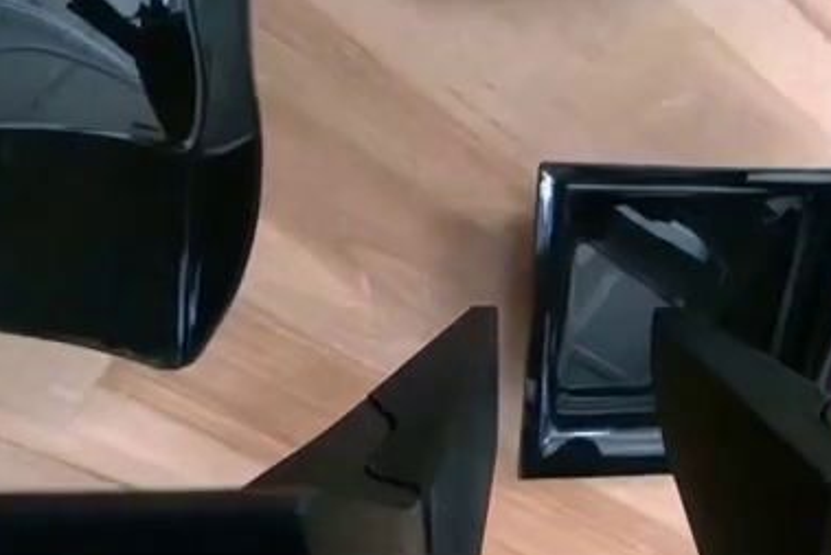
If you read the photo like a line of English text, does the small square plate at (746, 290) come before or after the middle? after
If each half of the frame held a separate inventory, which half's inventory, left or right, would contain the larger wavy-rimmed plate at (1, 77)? left
